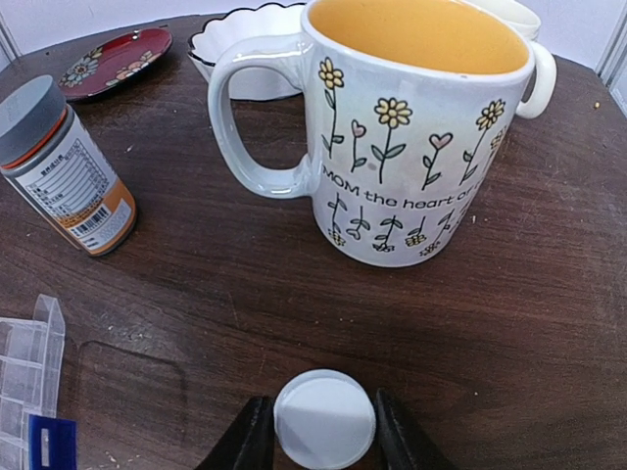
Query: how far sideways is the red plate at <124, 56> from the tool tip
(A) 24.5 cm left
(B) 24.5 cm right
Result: A
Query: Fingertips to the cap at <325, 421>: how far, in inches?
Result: 0.3 in
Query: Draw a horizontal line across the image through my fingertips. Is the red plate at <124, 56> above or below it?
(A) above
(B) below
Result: A
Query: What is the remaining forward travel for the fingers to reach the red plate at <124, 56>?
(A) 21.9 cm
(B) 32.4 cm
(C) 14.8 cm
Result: B
